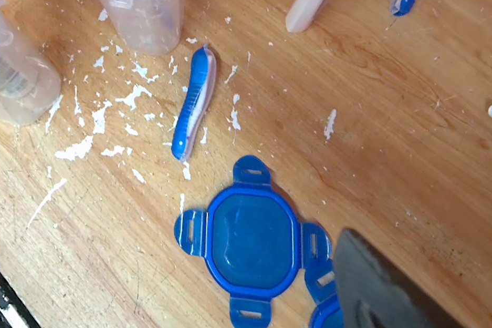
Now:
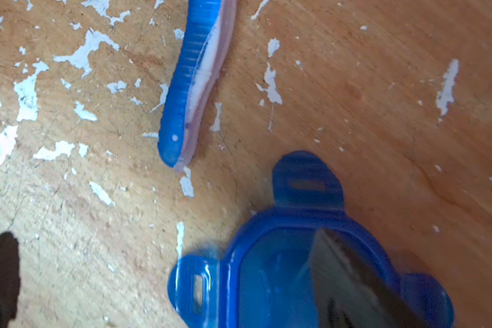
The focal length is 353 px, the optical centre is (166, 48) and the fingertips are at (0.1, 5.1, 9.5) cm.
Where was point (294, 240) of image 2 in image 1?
[244, 201]
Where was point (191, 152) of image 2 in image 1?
[189, 154]
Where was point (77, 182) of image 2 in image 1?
[125, 169]
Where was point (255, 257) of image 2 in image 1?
[223, 209]
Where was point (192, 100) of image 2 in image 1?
[190, 124]
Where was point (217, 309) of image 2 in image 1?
[201, 239]
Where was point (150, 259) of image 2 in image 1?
[165, 214]
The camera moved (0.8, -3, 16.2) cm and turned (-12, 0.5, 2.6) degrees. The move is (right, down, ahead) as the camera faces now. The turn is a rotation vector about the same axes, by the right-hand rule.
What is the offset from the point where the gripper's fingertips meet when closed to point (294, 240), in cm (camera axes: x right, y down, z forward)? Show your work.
In image 1: (244, 201)
Lens distortion: small
With the camera's turn undone = (244, 201) rotated by (12, -0.5, -2.6) degrees = (241, 116)
Shift in y = 116 - 240 = -124 px
Pixels from centre = 116 - 48 = 68 px
Depth = (focal length × move down - pixels from centre × move ahead) / shift = (353 × (-3) - 68 × 16.2) / (-124) = (-1059 - 1101.6) / (-124) = -2160.6 / (-124) = 17.4 cm
Right of the camera ≈ 6.3 cm
Down from the camera ≈ 8.8 cm
Offset = (right, down, depth) - fingertips = (6.3, 8.8, 17.4) - (0.1, 5.1, 9.5) = (6.2, 3.7, 7.9) cm
Between the fingers? no
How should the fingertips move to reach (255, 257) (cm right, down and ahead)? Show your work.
In image 1: (223, 209)
Lens distortion: small
With the camera's turn undone = (223, 209) rotated by (12, -0.5, -2.6) degrees = (221, 124)
Shift in y = 124 - 257 = -133 px
Pixels from centre = 124 - 48 = 76 px
Depth = (focal length × move down - pixels from centre × move ahead) / shift = (353 × (-3) - 76 × 16.2) / (-133) = (-1059 - 1231.2) / (-133) = -2290.2 / (-133) = 17.2 cm
Right of the camera ≈ 4.4 cm
Down from the camera ≈ 9.5 cm
Offset = (right, down, depth) - fingertips = (4.4, 9.5, 17.2) - (0.1, 5.1, 9.5) = (4.3, 4.4, 7.7) cm
Between the fingers? no
